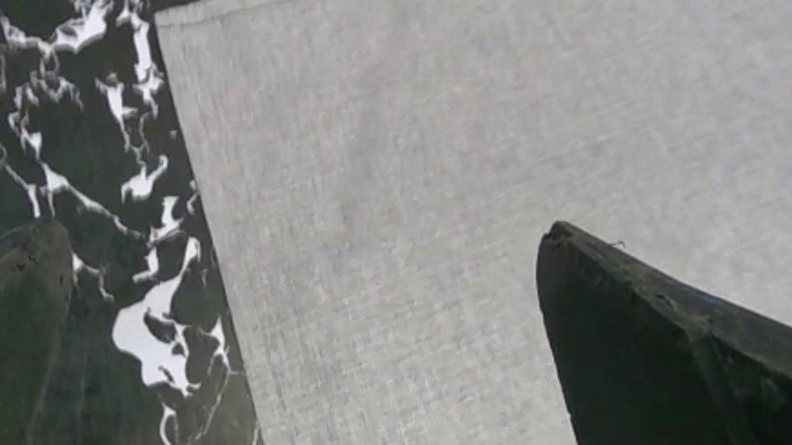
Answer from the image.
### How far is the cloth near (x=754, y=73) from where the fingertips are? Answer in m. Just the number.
0.306

